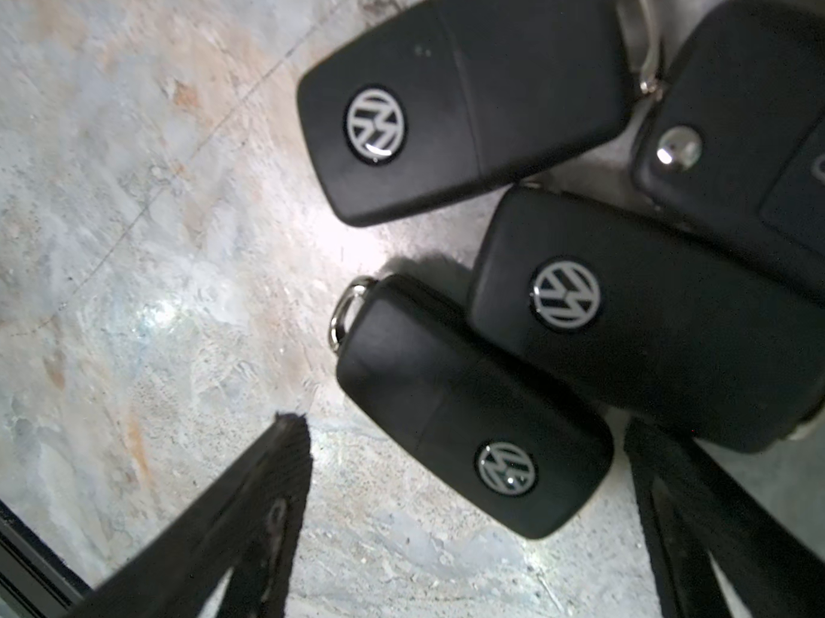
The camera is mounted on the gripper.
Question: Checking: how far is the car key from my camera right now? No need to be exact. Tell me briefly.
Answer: Somewhere near 9 centimetres.

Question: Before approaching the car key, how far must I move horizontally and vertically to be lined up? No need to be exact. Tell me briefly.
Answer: Translate 0 centimetres right and 2 centimetres up.

